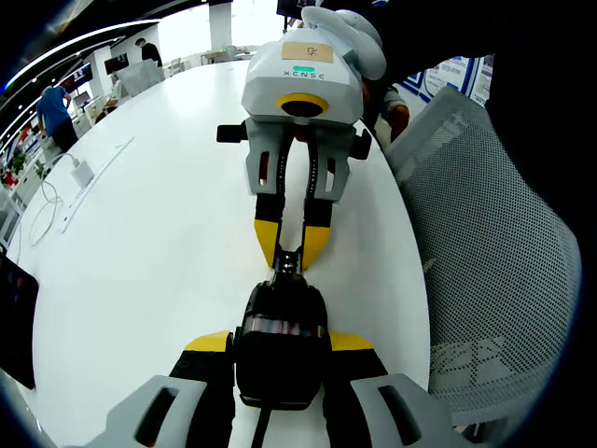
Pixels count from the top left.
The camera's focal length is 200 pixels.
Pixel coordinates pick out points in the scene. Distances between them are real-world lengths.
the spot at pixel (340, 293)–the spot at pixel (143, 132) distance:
57.4 centimetres.
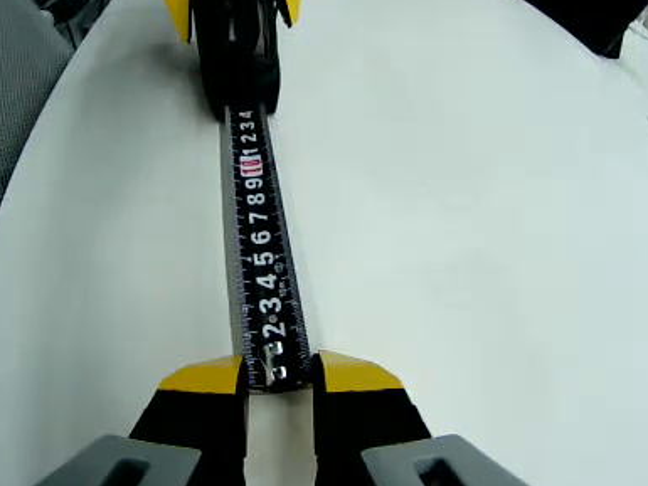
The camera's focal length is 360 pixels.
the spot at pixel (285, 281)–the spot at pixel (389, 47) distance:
21.1 centimetres.
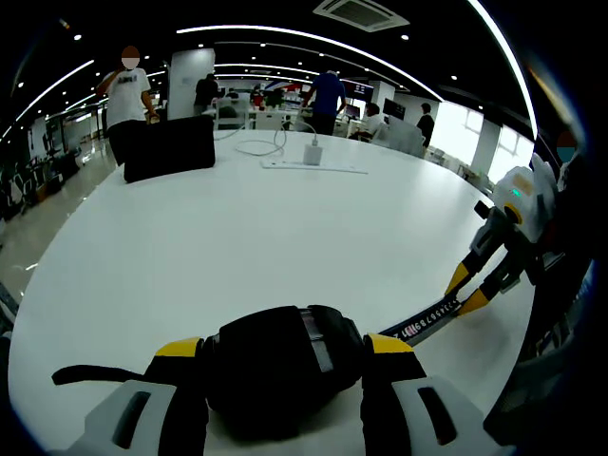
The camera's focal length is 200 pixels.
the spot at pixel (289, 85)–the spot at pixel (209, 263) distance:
668.3 centimetres.
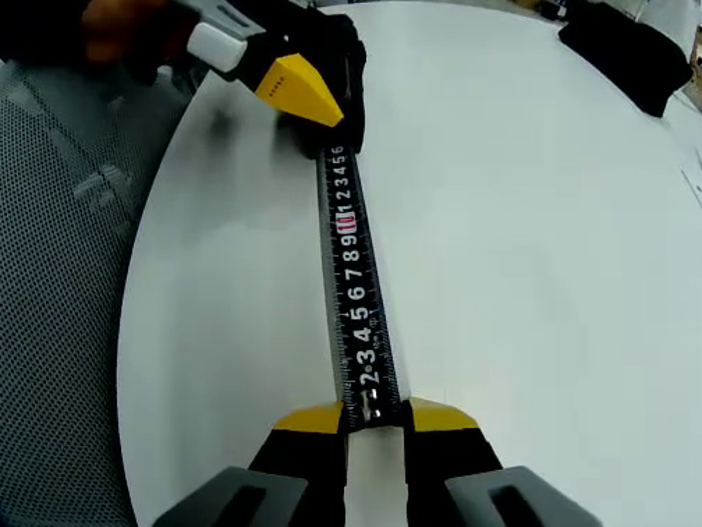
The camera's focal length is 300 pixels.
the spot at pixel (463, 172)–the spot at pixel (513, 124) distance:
8.4 centimetres.
